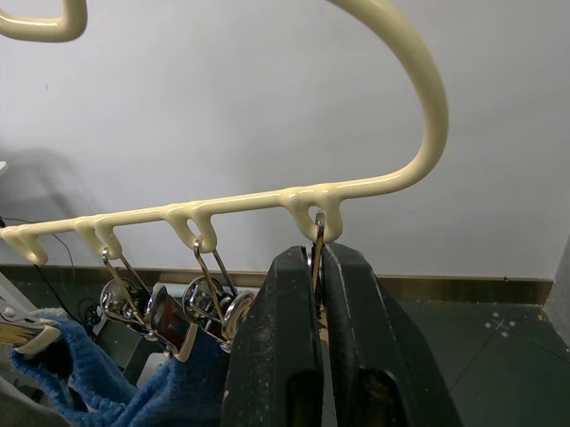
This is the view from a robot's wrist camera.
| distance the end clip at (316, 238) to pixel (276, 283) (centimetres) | 2.8 |
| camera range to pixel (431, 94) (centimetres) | 8.1 |
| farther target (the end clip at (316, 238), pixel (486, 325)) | pixel (486, 325) |
